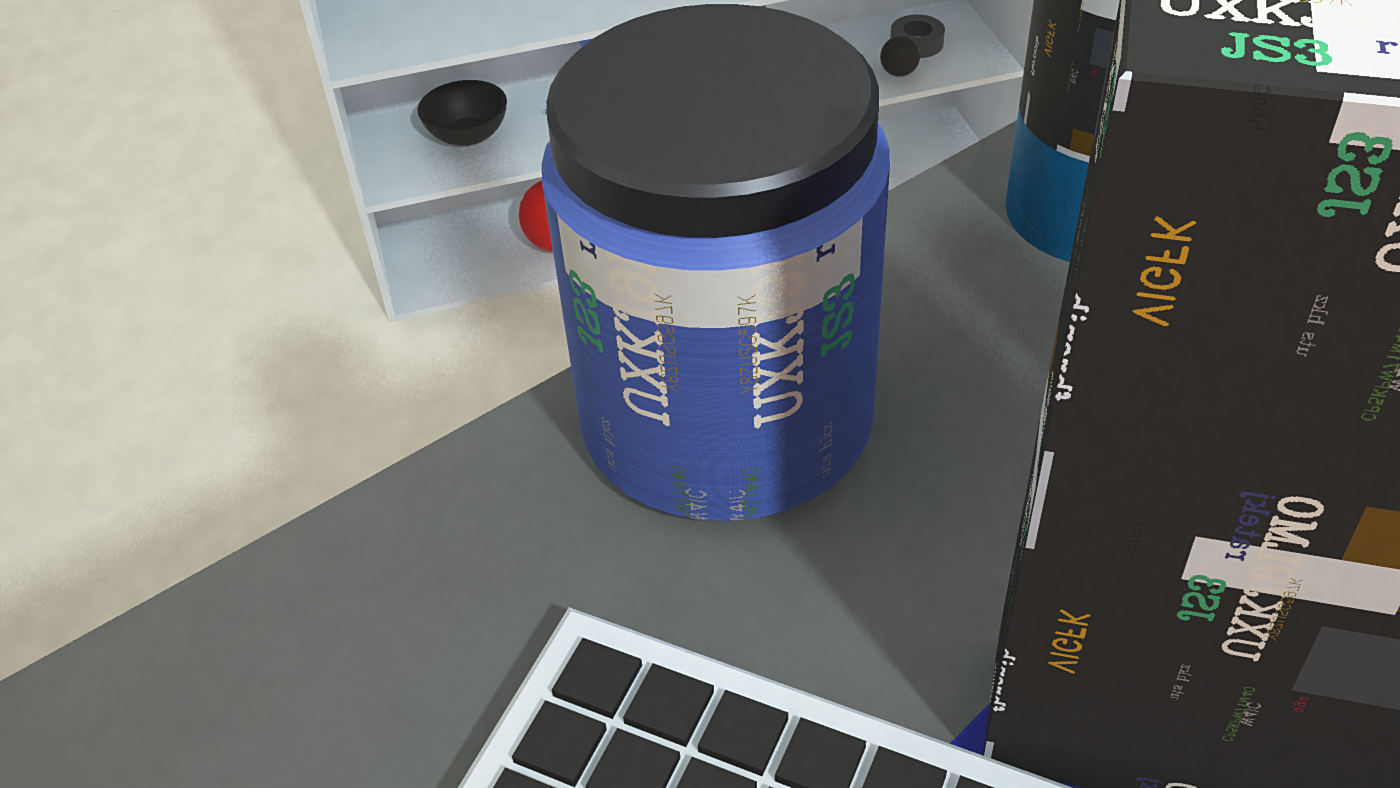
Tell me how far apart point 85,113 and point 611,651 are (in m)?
1.715

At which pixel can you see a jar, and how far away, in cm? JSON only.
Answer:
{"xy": [719, 254], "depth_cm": 31.4}

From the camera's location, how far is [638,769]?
1.033 feet

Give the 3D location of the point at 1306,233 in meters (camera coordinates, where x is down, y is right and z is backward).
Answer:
(-0.023, 0.088, -0.203)

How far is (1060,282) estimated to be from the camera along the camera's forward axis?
1.468 feet

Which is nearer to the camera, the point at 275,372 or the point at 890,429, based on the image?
the point at 890,429

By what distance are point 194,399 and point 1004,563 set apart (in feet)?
4.003

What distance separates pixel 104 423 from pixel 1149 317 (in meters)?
1.372

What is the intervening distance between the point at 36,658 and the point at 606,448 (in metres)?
1.029

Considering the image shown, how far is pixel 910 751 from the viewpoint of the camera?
0.318 metres

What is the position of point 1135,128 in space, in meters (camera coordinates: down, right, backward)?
(-0.038, 0.062, -0.198)

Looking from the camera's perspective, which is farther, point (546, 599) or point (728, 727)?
point (546, 599)

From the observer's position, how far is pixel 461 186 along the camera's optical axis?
1.409 meters

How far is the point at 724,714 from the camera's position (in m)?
0.324

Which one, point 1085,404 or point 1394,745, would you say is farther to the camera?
point 1394,745

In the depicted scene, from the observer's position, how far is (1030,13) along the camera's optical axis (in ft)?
4.796

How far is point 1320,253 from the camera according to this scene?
205mm

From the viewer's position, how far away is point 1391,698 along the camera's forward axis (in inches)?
10.78
